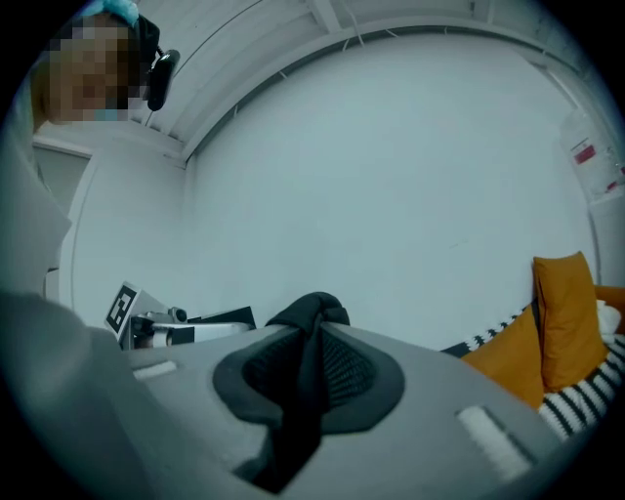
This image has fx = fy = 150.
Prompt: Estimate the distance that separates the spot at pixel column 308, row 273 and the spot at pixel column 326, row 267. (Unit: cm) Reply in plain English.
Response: The spot at pixel column 326, row 267 lies at a distance from the spot at pixel column 308, row 273 of about 9.4 cm.

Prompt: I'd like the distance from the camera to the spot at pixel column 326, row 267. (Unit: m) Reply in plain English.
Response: Seen from the camera, the spot at pixel column 326, row 267 lies at a depth of 0.632 m.

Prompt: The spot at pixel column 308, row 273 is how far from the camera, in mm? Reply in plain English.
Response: The depth of the spot at pixel column 308, row 273 is 664 mm.

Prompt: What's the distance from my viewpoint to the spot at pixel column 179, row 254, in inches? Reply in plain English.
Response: The spot at pixel column 179, row 254 sits 39.8 in from the camera.

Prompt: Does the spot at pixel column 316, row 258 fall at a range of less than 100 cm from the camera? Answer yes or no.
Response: Yes

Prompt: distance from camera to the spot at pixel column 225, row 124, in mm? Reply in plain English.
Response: The z-distance from the camera to the spot at pixel column 225, row 124 is 1128 mm.

